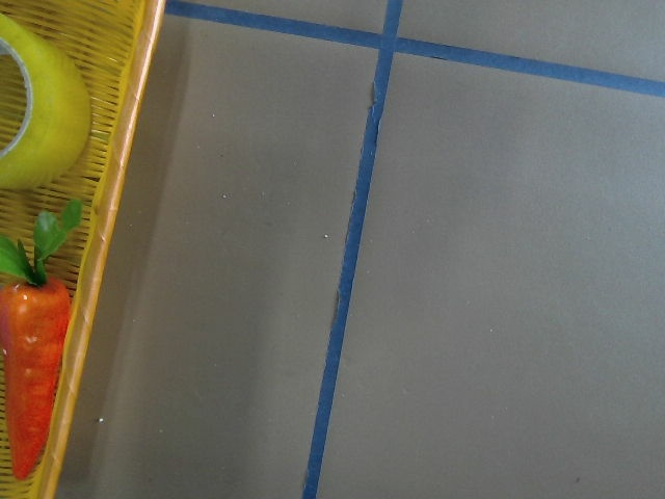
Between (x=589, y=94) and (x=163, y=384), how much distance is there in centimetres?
36.6

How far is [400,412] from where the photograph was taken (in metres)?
0.350

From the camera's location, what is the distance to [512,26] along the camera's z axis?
33.4 cm

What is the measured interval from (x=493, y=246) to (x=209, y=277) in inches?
8.02

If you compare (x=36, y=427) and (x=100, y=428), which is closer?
(x=36, y=427)

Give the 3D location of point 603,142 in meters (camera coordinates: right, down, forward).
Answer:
(0.190, -0.074, 0.338)

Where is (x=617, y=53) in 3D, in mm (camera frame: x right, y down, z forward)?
(198, -136, 334)

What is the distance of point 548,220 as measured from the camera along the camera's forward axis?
34.1cm

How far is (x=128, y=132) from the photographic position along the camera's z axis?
277mm

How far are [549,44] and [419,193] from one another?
0.450 ft

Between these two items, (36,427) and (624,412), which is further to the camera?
(624,412)

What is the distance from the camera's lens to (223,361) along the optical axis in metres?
0.348

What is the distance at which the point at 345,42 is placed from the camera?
33.4 centimetres

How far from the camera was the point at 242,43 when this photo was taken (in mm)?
333

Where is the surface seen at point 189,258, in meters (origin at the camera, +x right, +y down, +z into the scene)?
(-0.103, 0.007, 0.343)

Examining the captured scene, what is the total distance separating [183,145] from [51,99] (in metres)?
0.082

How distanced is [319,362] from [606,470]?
0.737 feet

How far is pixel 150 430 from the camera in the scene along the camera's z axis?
34.9 centimetres

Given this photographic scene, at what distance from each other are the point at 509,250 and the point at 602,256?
6.6 centimetres

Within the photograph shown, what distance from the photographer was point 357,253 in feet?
1.126
